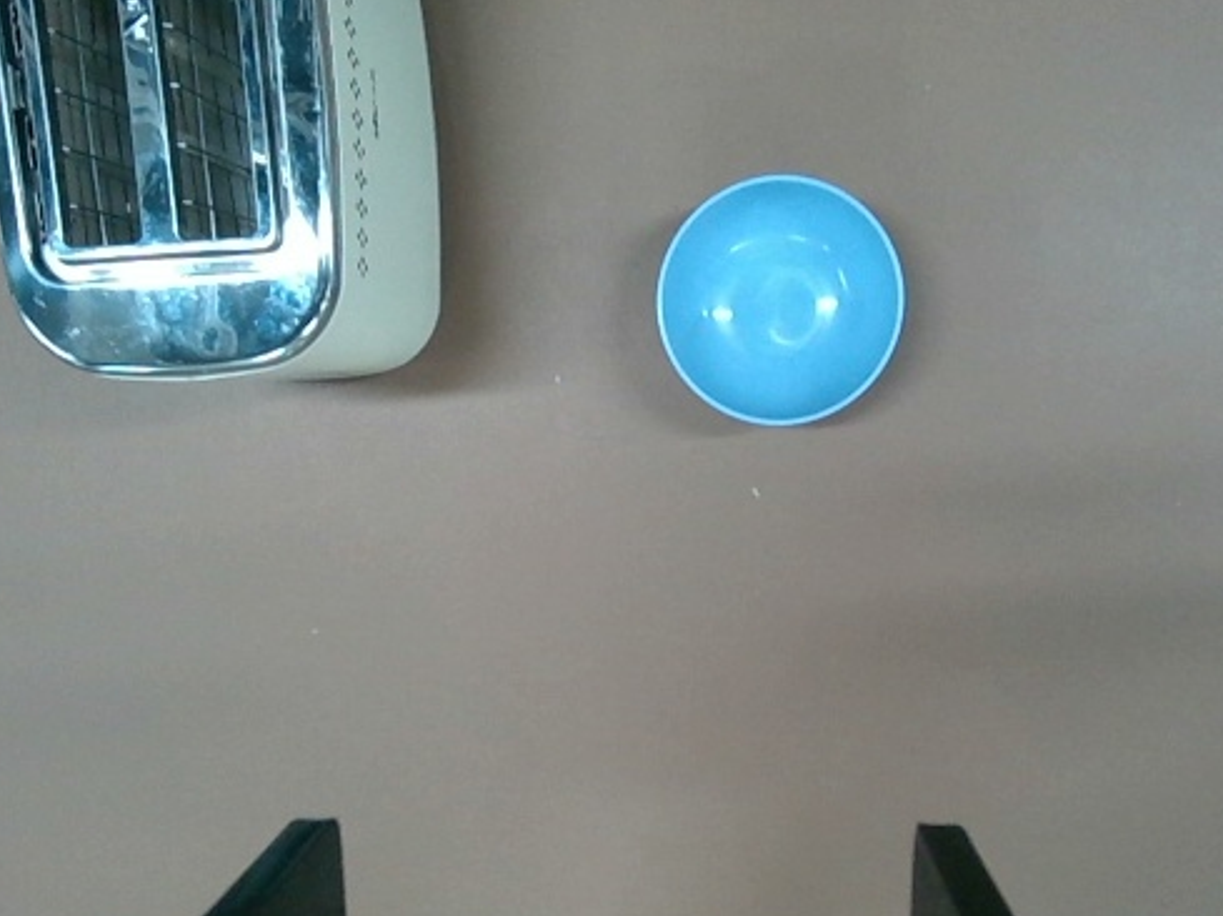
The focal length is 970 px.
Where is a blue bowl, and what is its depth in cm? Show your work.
Position in the image: (784, 274)
Endpoints: (781, 176), (781, 424)
Size in the image = 424 - 176 = 248 px
Real size ≈ 13.6 cm
Depth = focal length × real size / size in the image = 970 × 13.6 / 248 = 53.2 cm
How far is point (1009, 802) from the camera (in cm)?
61.8
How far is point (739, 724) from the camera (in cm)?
61.9
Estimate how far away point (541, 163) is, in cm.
58.0
